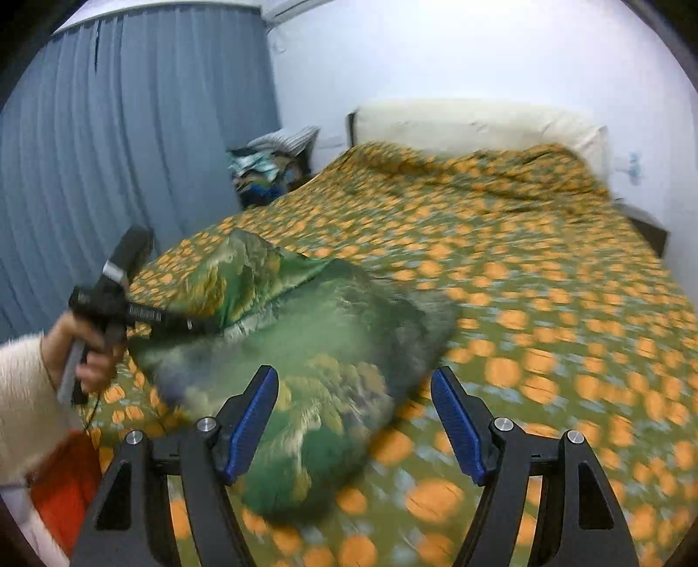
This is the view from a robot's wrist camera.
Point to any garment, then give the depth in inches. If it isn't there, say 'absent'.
(306, 340), 10.2 inches

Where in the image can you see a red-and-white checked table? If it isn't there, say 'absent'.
absent

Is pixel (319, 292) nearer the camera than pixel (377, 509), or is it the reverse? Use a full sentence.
Checking pixel (319, 292) against pixel (377, 509), the one with less depth is pixel (377, 509).

